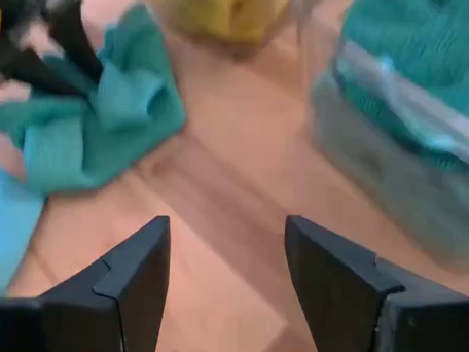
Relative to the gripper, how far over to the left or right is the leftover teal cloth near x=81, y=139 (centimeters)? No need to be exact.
10 left
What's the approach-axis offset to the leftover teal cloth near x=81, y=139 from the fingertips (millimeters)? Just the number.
161
